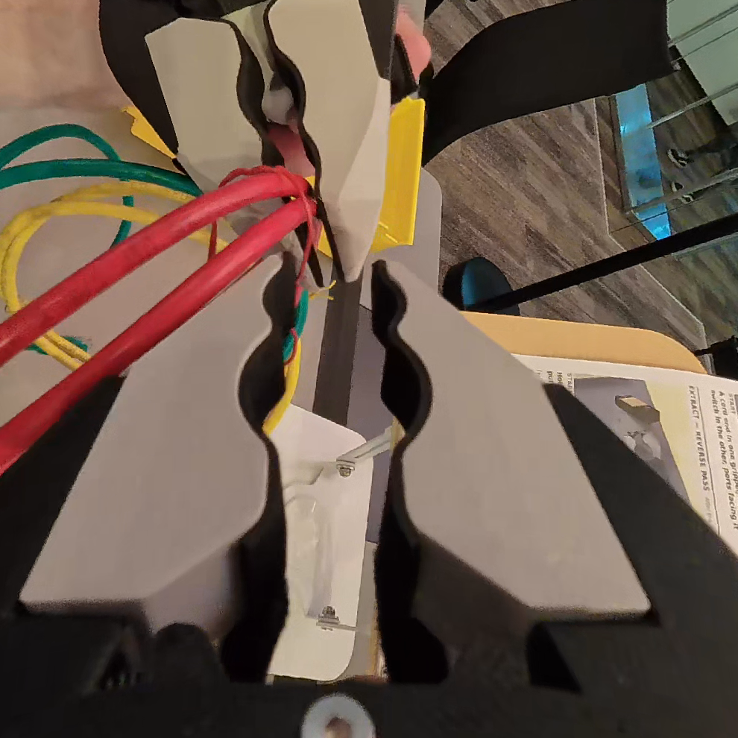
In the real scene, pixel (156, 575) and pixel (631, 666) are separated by 0.05 m, point to point.
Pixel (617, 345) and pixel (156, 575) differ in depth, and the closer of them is pixel (156, 575).
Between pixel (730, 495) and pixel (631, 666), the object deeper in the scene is pixel (730, 495).
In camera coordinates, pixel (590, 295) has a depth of 3.01 m.
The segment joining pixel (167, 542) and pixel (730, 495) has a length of 0.46 m.
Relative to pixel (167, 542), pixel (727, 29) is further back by 4.55 m.
